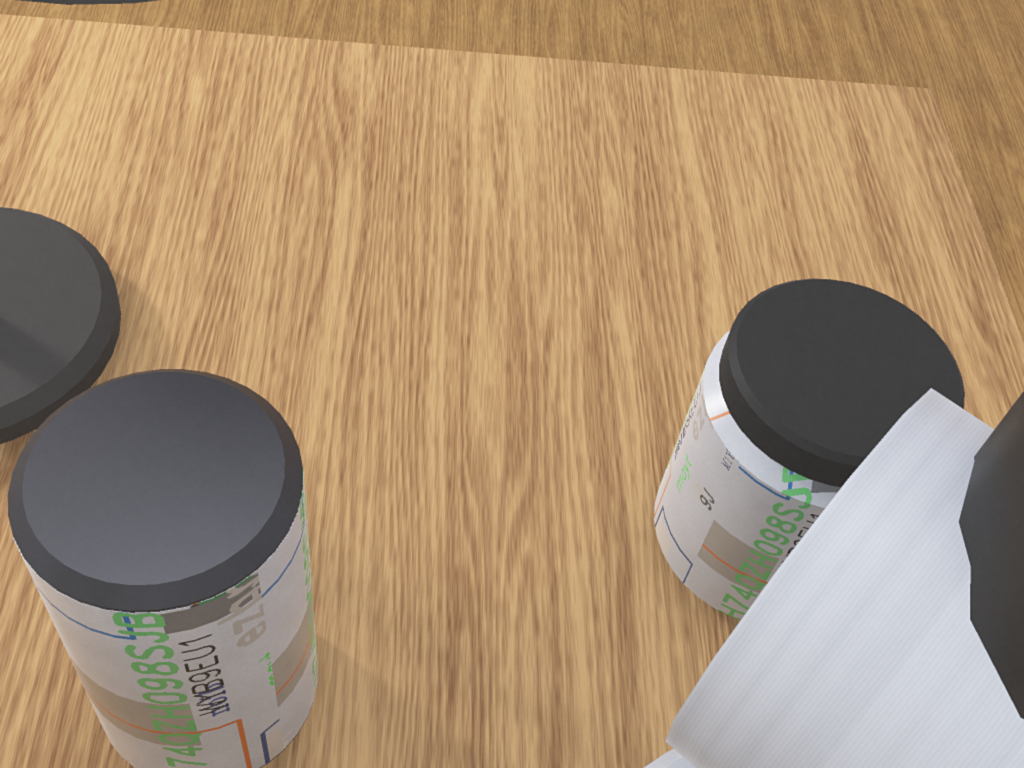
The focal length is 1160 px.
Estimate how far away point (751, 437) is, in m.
0.330
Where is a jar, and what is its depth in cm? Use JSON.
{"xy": [788, 427], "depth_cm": 31.9}
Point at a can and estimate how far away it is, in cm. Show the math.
Location: (175, 564)
Edge pixels: (34, 580), (309, 561)
Span in the image = √((309 - 34)² + (580 - 561)²) = 276 px
Real span ≈ 6.4 cm
Depth = focal length × real span / span in the image = 1160 × 6.4 / 276 = 26.9 cm
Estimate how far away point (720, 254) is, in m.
0.500
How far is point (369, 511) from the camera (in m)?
0.405
